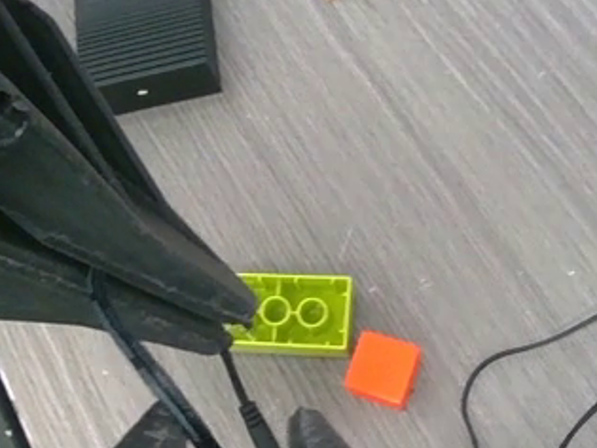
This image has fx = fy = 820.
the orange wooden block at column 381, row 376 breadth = 2.6 cm
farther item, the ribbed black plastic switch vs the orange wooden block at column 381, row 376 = the ribbed black plastic switch
